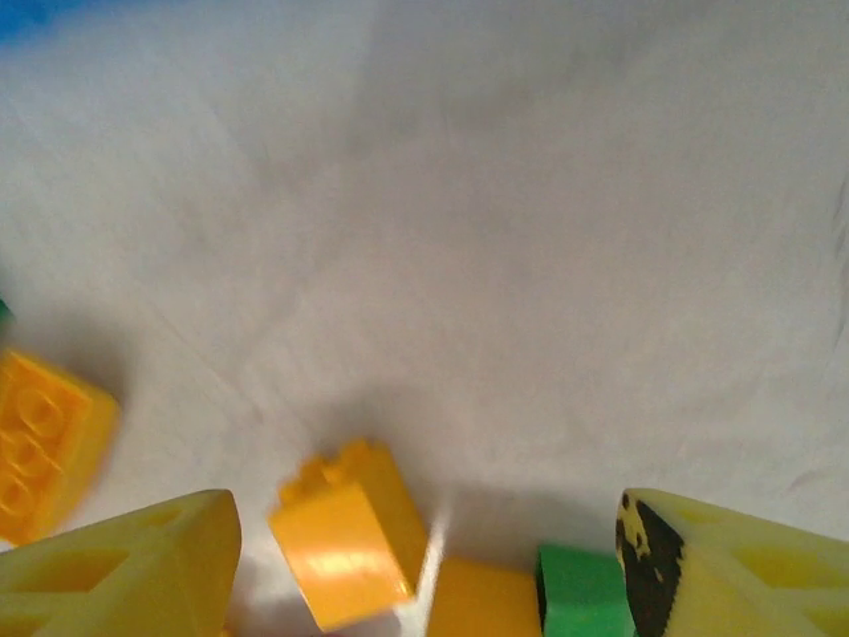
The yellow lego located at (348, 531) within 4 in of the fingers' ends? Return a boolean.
True
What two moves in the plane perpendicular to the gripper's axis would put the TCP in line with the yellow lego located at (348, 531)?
Left by 0.8 in and down by 1.8 in
